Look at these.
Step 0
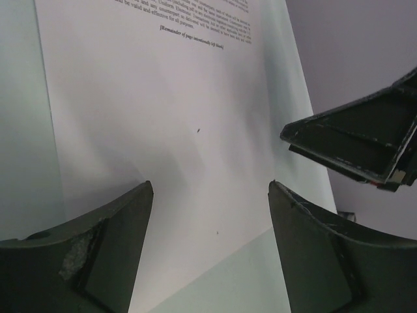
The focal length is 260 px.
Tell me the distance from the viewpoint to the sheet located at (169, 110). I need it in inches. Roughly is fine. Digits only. 7
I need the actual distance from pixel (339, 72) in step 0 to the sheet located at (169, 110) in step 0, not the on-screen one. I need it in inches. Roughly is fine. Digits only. 13
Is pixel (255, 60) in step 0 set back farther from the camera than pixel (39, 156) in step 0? yes
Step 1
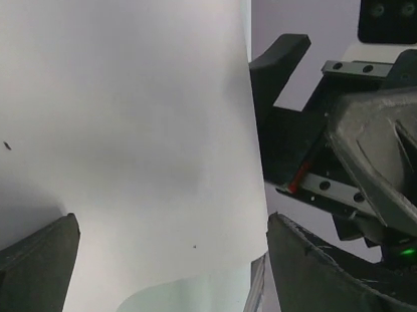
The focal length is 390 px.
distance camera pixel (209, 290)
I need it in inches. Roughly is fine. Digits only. 14
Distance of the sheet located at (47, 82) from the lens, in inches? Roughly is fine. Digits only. 5
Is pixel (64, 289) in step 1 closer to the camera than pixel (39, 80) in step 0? no
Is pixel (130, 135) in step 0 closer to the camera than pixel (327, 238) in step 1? yes
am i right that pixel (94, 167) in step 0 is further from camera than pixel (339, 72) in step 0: no
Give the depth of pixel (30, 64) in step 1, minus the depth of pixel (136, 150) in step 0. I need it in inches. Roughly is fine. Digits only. -1
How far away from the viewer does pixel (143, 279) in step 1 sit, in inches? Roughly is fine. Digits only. 8
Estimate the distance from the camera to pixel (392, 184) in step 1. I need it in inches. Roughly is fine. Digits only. 7
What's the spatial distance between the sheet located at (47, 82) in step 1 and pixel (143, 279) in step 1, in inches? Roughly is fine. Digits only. 5
